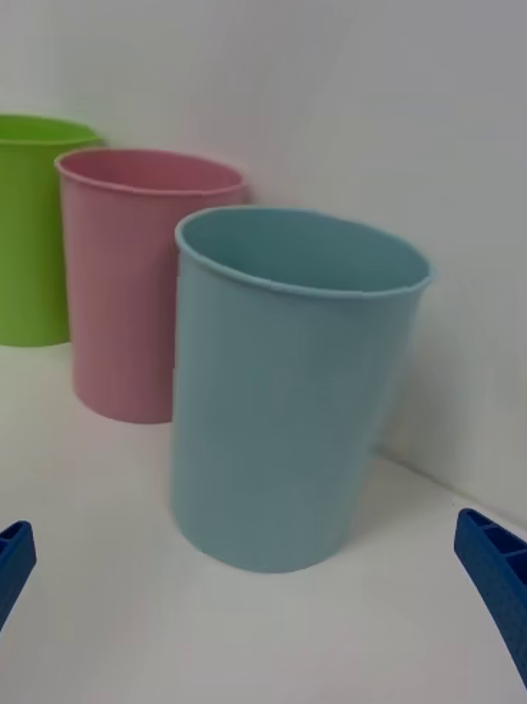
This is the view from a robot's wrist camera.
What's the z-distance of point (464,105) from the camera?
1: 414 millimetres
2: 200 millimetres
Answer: 1
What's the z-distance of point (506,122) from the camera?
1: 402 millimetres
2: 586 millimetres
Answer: 1
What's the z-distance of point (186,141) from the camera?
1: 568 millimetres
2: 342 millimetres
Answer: 1
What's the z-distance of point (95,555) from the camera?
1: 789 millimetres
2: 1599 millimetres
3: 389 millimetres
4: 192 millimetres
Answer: 3
